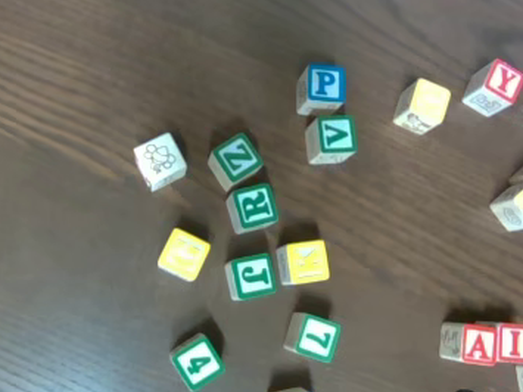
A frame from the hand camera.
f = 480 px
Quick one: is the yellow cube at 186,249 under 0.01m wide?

no

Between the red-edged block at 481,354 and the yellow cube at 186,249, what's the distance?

approximately 0.243m

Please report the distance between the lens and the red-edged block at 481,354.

approximately 0.369m

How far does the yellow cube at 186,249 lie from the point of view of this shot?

approximately 0.351m

